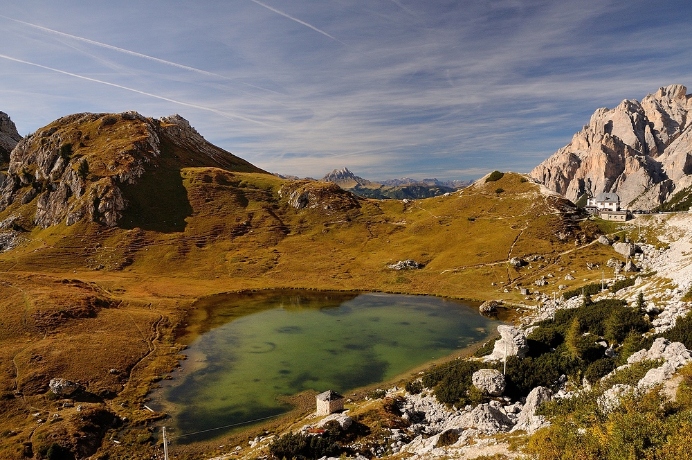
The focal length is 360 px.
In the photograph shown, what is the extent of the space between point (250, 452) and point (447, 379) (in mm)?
27202

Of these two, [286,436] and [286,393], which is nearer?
[286,436]

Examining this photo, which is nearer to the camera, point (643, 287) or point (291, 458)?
point (291, 458)

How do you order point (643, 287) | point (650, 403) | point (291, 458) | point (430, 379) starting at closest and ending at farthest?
point (650, 403) < point (291, 458) < point (430, 379) < point (643, 287)

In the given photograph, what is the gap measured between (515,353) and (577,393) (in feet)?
57.5

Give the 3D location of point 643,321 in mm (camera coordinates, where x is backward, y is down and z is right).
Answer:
(-49094, 12417, 40249)

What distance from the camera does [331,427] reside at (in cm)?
4072

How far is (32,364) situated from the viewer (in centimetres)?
6638

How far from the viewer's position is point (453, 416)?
44.0 metres

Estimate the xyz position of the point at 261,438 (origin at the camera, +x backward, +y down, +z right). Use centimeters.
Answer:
(-4725, 2710, -1105)

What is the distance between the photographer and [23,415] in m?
54.2

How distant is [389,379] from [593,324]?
1345 inches

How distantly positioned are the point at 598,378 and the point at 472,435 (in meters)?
18.0

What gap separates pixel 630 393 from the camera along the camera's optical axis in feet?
93.2

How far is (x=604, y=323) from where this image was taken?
2154 inches

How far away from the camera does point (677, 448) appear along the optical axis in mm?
20250

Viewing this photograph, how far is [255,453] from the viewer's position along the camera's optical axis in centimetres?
4100

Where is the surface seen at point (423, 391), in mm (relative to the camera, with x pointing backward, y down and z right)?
(-51188, 22815, 10992)

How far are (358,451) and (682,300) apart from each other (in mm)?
48241

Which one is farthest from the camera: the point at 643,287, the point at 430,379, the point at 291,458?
the point at 643,287

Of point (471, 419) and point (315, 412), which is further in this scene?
point (315, 412)

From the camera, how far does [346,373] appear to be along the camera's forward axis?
67.5 m

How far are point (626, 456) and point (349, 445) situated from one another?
25481 millimetres
